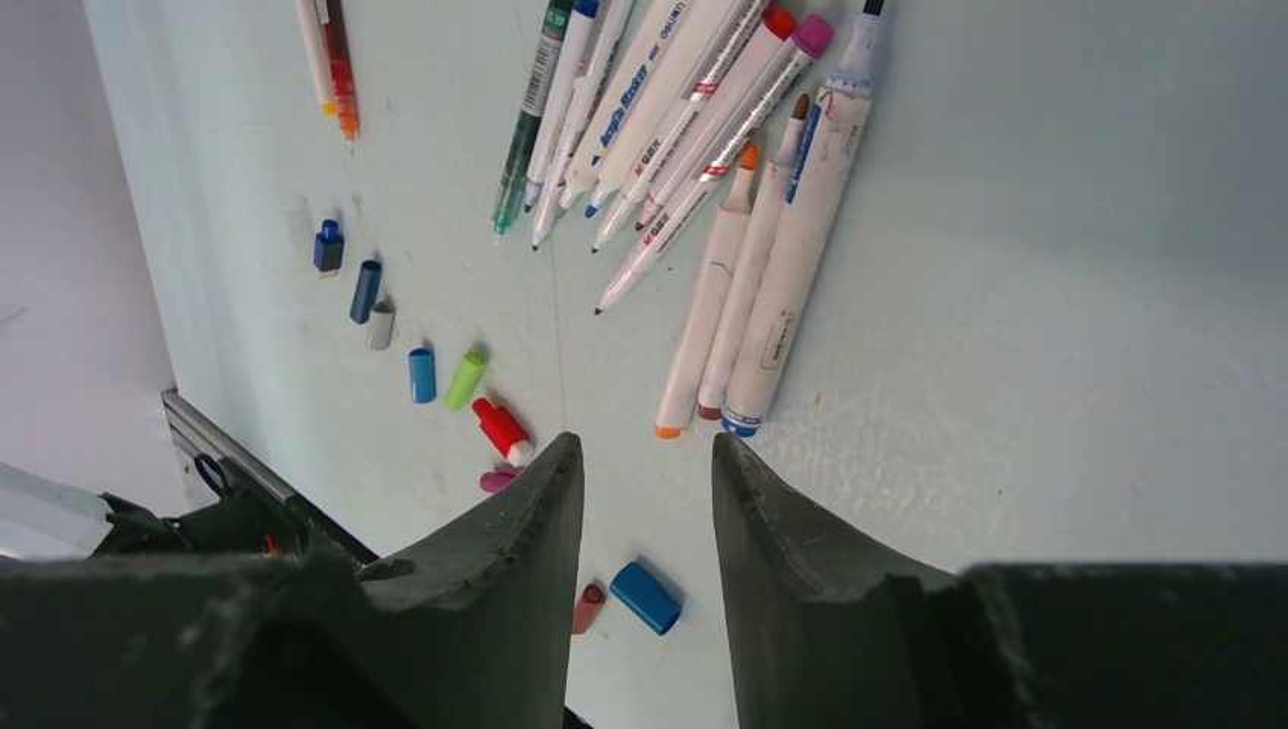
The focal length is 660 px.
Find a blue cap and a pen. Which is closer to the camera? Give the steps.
Blue cap: pixel (637, 588), depth ≈ 28.8 cm
Pen: pixel (843, 102), depth ≈ 17.4 cm
Comparison: 17.4 < 28.8
Answer: pen
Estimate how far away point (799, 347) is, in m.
0.216
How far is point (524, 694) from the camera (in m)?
0.084
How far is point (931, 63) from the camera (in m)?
0.168
